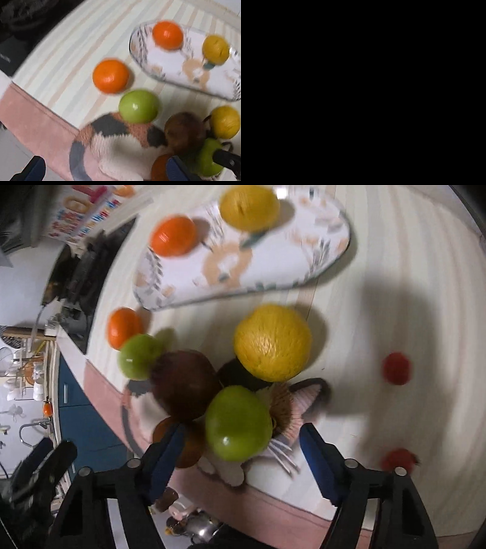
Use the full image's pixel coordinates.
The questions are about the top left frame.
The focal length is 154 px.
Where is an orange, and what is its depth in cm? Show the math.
Pixel: (111, 76)
Endpoints: (112, 58), (112, 94)
Size in pixels = 94 - 58 = 36 px
Real size ≈ 6.0 cm
Distance = focal length · real size / size in pixels = 154 · 6.0 / 36 = 25.7 cm
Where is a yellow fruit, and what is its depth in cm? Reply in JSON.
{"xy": [216, 50], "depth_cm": 21.9}
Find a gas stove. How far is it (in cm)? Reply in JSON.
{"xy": [24, 10], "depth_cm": 38.6}
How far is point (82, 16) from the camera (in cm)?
35.6
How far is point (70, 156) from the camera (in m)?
0.257
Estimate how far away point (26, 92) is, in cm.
30.8
